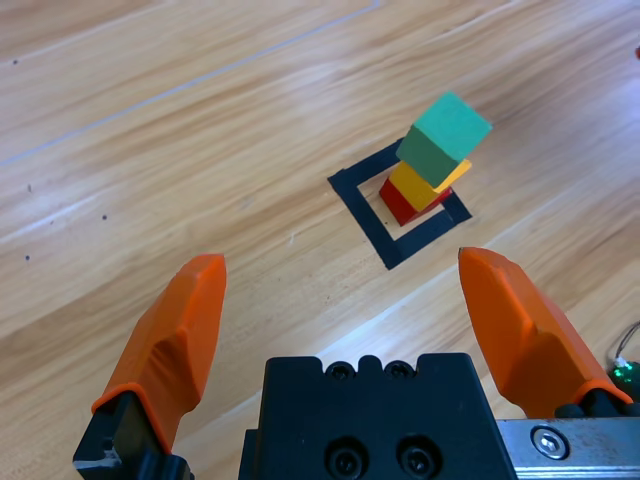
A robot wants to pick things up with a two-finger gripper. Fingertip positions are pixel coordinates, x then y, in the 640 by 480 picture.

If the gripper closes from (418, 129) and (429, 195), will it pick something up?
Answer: No

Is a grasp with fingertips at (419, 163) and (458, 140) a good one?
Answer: No

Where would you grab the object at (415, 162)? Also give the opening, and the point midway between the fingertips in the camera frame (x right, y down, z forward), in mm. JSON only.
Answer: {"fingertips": [[387, 140], [482, 163]], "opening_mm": 73, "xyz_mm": [85, -67, 288]}

